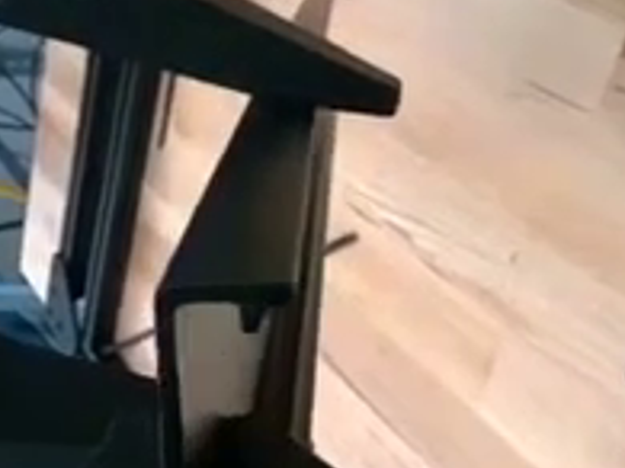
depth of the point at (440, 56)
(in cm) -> Looks like 48.3 cm.
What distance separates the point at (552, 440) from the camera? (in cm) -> Somewhere near 44.9 cm.
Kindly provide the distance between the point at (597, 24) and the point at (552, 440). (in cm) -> About 16.7 cm, straight-line.
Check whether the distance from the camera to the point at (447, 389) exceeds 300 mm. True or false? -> True.
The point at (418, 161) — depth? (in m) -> 0.499 m or so.
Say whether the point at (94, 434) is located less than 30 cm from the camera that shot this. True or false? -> True.
